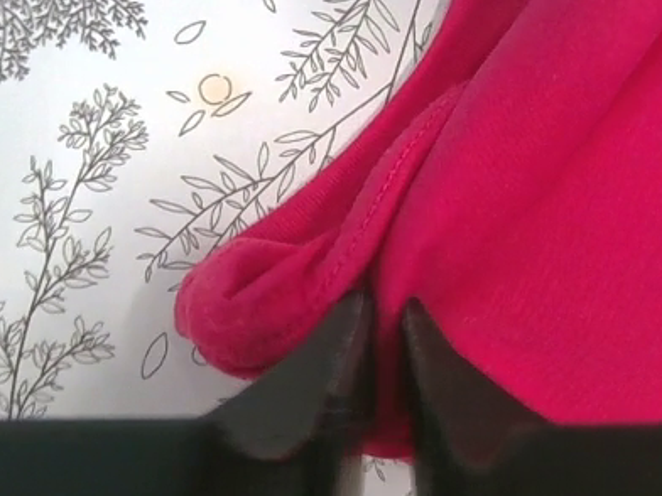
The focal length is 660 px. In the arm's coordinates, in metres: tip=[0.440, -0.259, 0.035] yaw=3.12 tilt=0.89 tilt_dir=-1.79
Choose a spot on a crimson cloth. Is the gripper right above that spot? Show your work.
Crimson cloth: pixel (651, 172)
Where the gripper would land: (382, 308)
Error right in the picture ~ 0.072 m
Error up in the picture ~ 0.033 m
Picture right, in the arm's axes = (cos(yaw), sin(yaw)) = (cos(3.12), sin(3.12)) = (-1.000, 0.022)
Picture up, in the arm's axes = (-sin(yaw), cos(yaw)) = (-0.022, -1.000)
Move = error right * picture right + error up * picture up = 0.072 * (-1.000, 0.022) + 0.033 * (-0.022, -1.000) = (-0.073, -0.031) m
New position = tip + move = (0.440, -0.259) + (-0.073, -0.031) = (0.367, -0.290) m
Length of the move = sqrt((-0.073)**2 + (-0.031)**2) = 0.079 m
Lined up (within 0.02 m)? 0.079 >= 0.02, so no
